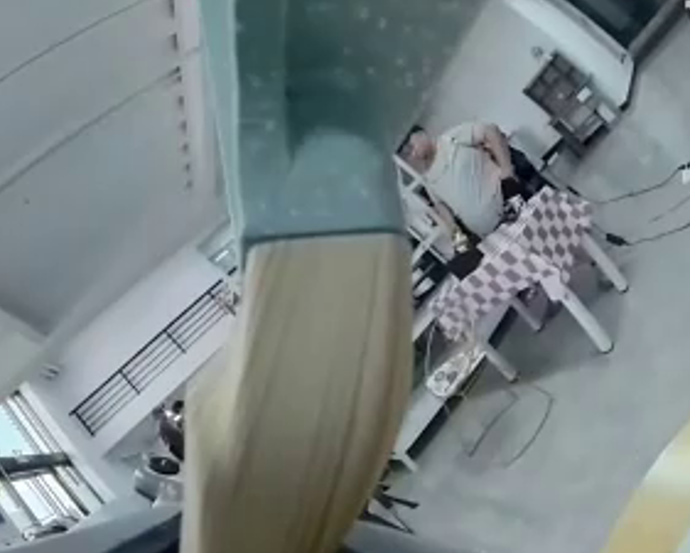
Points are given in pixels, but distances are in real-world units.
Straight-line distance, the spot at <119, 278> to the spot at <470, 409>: 305 centimetres.
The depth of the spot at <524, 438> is 186 centimetres.
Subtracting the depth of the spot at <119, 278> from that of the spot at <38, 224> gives -106 centimetres.
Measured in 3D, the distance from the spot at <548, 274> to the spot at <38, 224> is 289 centimetres.
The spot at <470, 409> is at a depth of 259 centimetres.
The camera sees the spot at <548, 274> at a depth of 178 centimetres.
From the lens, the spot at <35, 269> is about 201 centimetres away.
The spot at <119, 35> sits 153 centimetres from the camera.
